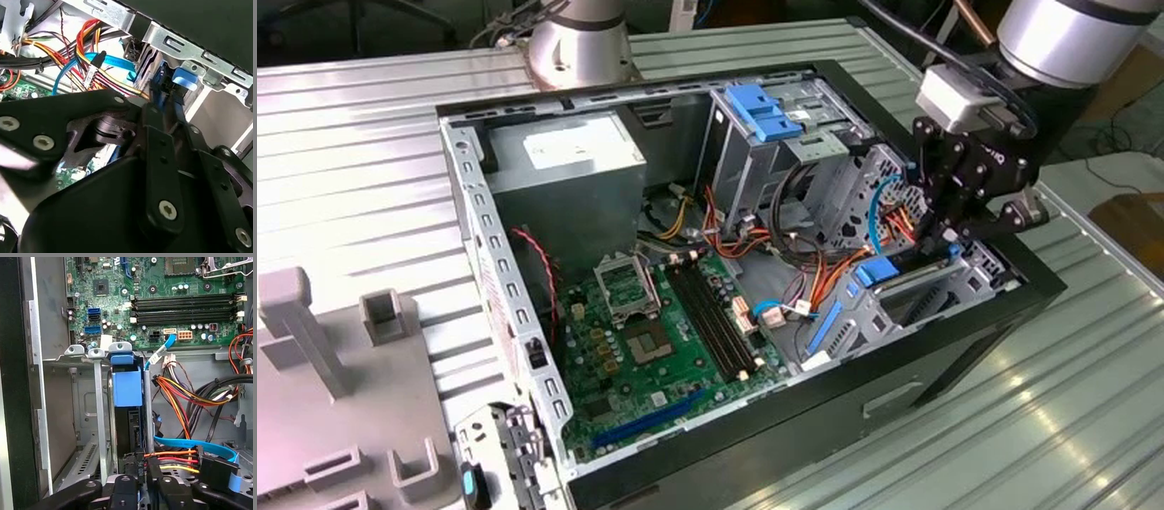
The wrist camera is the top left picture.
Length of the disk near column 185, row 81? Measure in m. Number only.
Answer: 0.017
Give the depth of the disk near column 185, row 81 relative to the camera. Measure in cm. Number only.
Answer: 14.6
